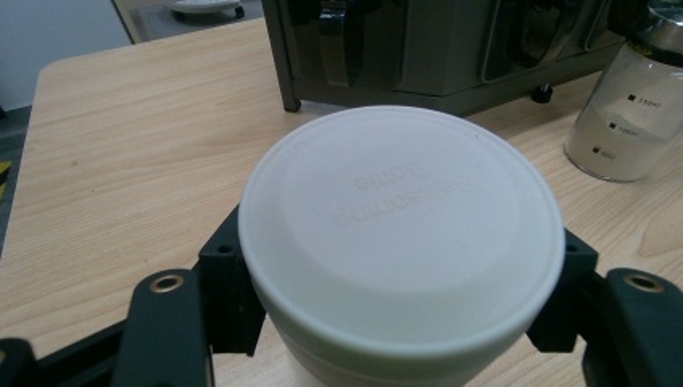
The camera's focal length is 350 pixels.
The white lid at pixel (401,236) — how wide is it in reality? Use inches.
2.5 inches.

